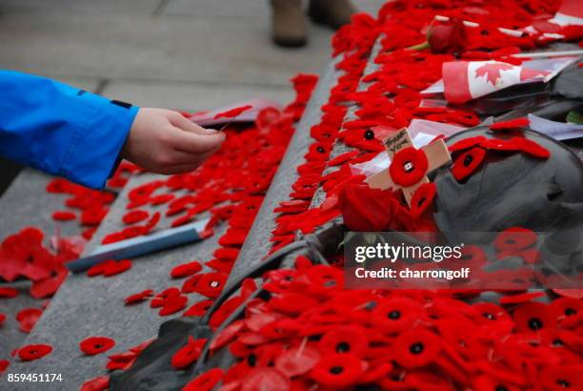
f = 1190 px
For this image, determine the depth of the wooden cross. 4.8 feet.
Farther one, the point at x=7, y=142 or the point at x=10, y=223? The point at x=10, y=223.
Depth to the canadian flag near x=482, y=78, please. 5.6 feet.
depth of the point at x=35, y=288 6.7 feet.
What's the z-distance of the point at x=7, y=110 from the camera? 5.1 feet.
